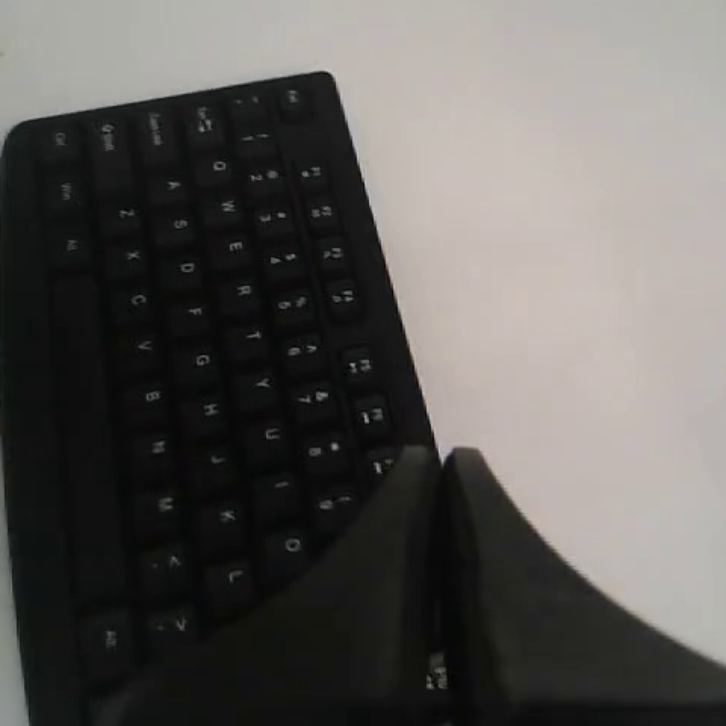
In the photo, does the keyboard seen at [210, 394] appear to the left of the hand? yes
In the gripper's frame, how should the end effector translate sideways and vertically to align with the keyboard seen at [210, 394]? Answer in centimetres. 7.8 to the left, 3.9 down
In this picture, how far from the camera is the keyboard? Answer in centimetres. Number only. 26.5
